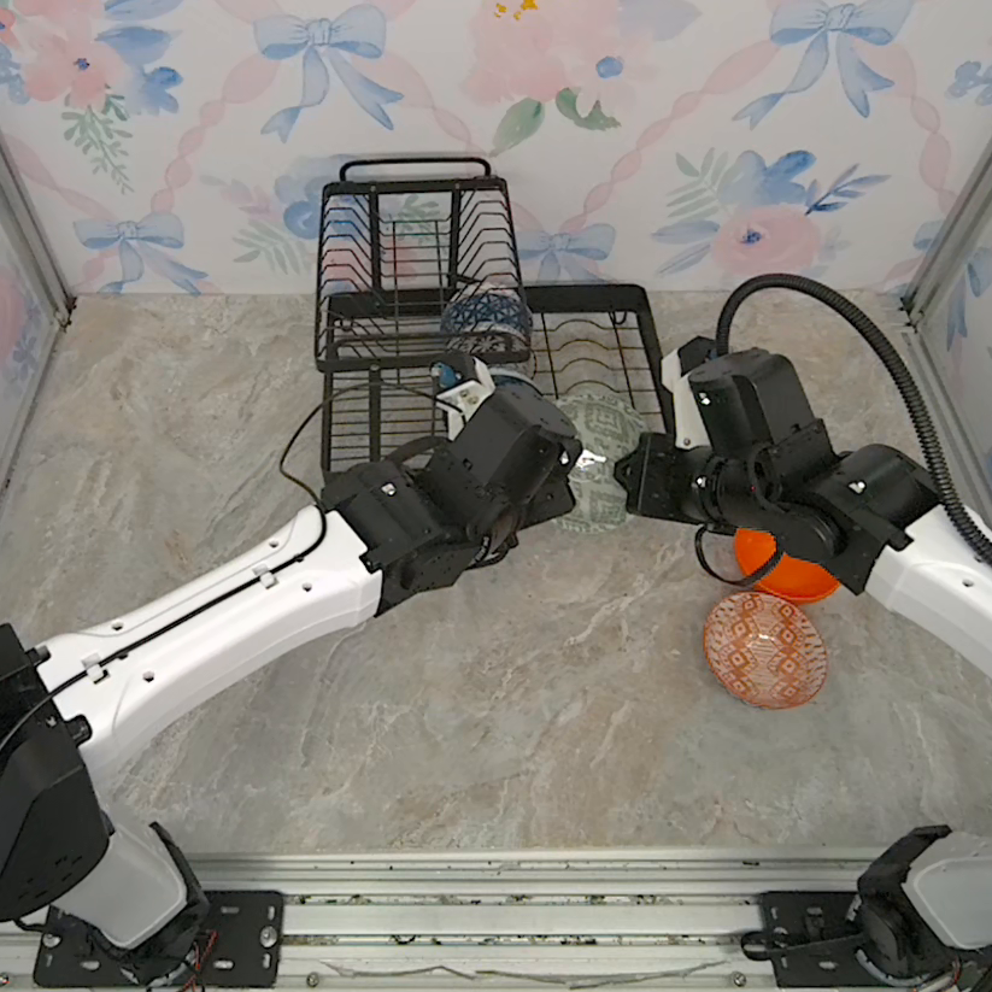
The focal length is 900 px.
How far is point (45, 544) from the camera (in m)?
0.998
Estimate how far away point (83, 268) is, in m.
1.224
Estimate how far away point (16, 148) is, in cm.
107.5
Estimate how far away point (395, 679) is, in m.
0.899
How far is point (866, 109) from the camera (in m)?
1.039
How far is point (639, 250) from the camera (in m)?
1.206
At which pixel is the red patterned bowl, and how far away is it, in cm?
(764, 650), 90.4 cm
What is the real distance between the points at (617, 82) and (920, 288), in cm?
54.2
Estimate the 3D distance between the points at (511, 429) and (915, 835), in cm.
47.0
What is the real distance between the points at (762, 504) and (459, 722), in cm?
43.5
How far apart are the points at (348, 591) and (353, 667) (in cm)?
44.5
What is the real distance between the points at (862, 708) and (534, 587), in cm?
33.9
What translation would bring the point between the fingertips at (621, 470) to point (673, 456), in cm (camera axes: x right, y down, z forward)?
2.0, -2.0, -9.9
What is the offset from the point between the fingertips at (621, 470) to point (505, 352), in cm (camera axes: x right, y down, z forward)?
-9.9, -10.7, 4.7
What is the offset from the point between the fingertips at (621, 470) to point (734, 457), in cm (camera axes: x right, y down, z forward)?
3.8, -2.5, -19.0
